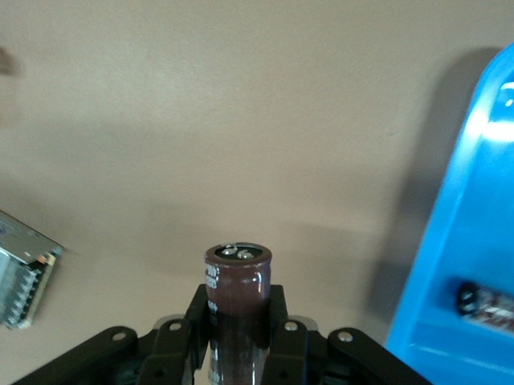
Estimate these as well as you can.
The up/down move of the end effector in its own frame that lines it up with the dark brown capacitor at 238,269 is 3.6 centimetres up.
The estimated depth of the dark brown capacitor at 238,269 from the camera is 12.4 centimetres.
